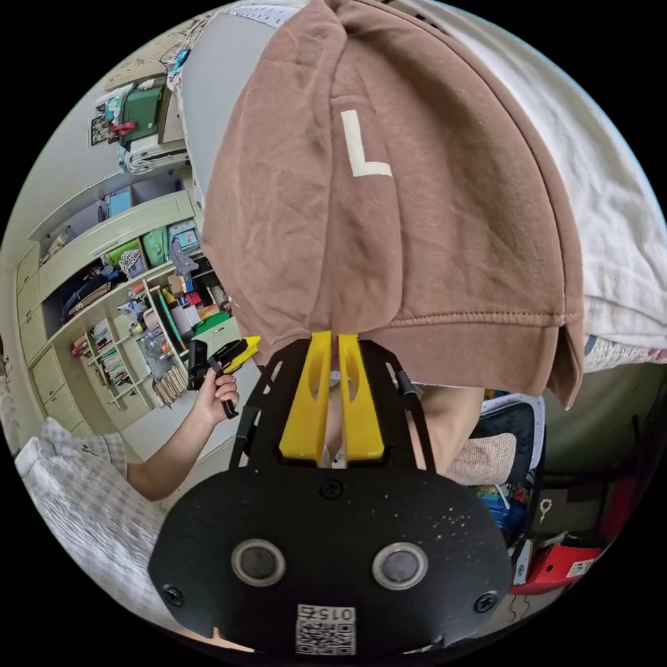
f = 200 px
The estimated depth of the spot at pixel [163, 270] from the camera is 201 cm.
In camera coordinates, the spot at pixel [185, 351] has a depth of 230 cm.
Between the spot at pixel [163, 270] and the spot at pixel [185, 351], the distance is 119 cm.
